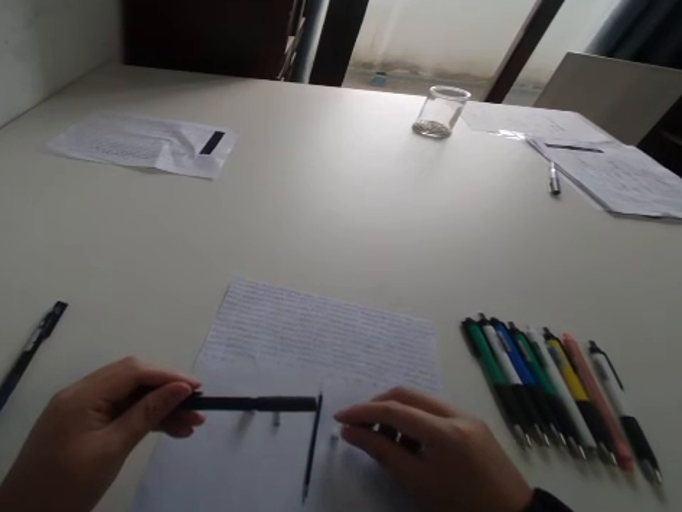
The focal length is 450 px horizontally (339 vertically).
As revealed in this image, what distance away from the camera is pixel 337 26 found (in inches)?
68.17

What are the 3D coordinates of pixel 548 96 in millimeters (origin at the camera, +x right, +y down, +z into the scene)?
(916, -922, 2036)

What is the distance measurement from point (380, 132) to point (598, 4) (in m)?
1.820

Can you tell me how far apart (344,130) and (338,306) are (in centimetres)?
52.6

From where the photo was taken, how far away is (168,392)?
32.8cm

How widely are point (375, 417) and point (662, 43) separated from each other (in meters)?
2.160

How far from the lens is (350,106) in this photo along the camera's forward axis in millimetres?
922

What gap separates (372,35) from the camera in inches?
103.39

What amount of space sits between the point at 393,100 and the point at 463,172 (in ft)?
0.938

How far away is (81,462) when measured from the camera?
30.0 centimetres

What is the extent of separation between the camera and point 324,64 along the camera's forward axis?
74.24 inches

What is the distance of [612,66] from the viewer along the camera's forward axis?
1.846m

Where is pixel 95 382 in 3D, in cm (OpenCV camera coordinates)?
(-15.9, 10.8, 31.1)

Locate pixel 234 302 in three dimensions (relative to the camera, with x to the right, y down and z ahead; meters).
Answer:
(-0.110, 0.062, 0.487)

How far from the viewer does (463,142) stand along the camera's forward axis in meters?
0.907

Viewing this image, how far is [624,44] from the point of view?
1770 mm

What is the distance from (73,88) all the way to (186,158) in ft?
1.493

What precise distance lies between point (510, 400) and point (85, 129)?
730 mm
